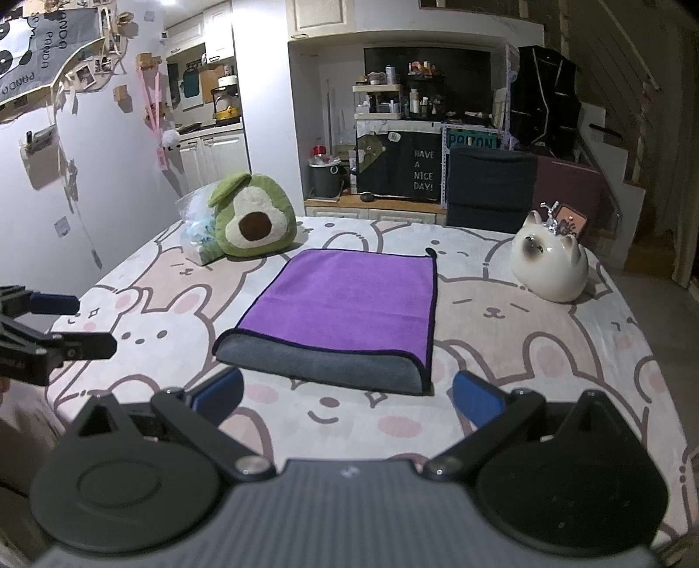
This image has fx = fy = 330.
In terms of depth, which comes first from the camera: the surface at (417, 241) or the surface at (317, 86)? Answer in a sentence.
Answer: In this photo, of the surface at (417, 241) and the surface at (317, 86), the one closer to the camera is the surface at (417, 241).
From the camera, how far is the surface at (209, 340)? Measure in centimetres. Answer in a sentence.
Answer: The camera is separated from the surface at (209, 340) by 47.7 cm.
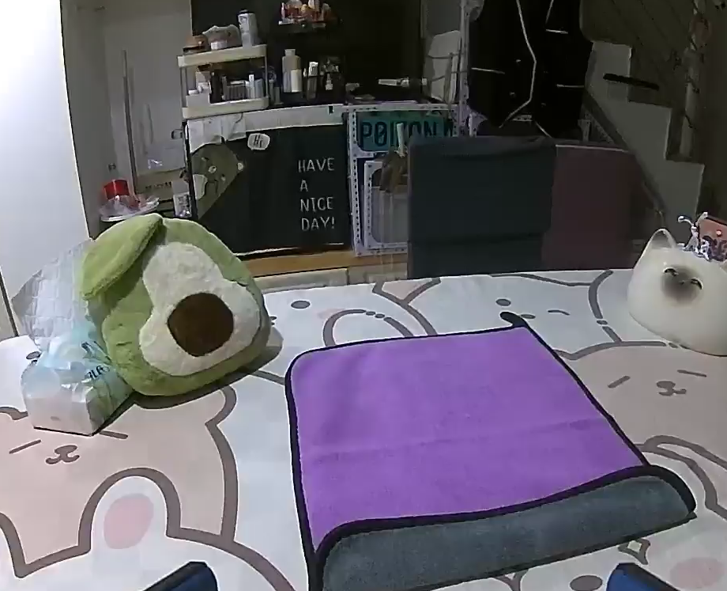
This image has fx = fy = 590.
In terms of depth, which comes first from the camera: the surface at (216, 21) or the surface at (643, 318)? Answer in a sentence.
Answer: In this photo, of the surface at (216, 21) and the surface at (643, 318), the one closer to the camera is the surface at (643, 318).
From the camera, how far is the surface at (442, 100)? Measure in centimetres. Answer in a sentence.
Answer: The camera is separated from the surface at (442, 100) by 231.6 cm.
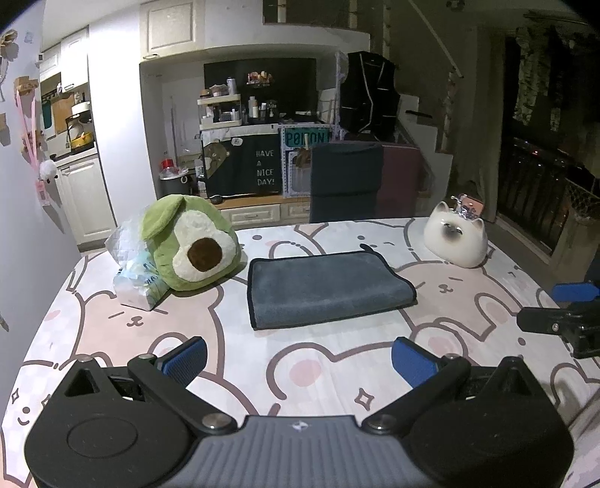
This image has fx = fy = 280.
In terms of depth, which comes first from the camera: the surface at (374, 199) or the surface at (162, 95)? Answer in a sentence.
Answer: In this photo, of the surface at (374, 199) and the surface at (162, 95), the one closer to the camera is the surface at (374, 199).
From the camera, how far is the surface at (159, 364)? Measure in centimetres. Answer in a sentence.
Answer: The camera is separated from the surface at (159, 364) by 9.6 cm.
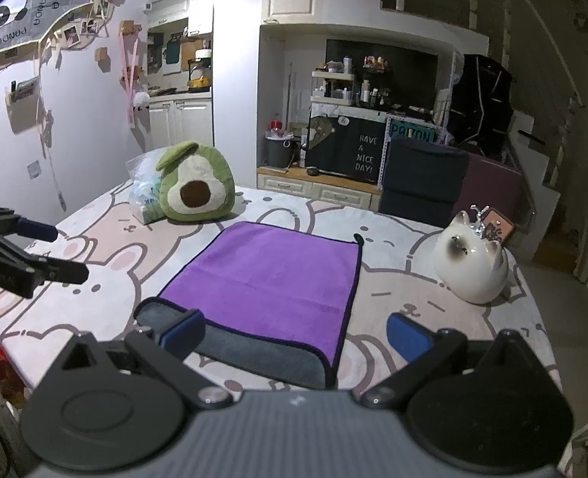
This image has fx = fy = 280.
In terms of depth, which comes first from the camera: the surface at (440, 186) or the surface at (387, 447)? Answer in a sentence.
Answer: In this photo, of the surface at (440, 186) and the surface at (387, 447), the one closer to the camera is the surface at (387, 447).
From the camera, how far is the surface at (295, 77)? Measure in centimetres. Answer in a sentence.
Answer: The camera is separated from the surface at (295, 77) by 230.2 cm.
